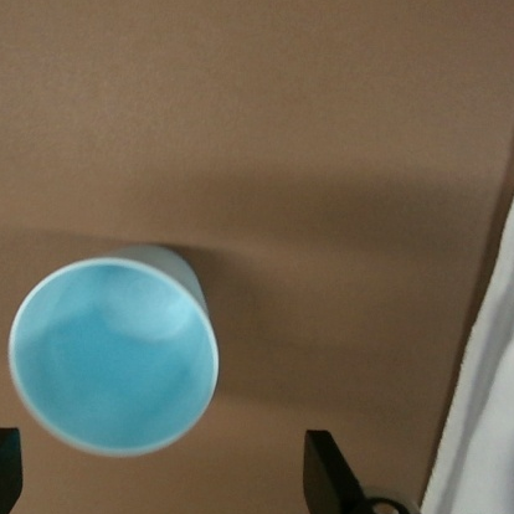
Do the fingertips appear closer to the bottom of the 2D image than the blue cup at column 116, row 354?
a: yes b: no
a: yes
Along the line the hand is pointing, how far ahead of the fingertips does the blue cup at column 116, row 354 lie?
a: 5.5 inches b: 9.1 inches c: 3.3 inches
c: 3.3 inches
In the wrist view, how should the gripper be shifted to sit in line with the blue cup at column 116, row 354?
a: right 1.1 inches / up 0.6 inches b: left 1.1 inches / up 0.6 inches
b: left 1.1 inches / up 0.6 inches
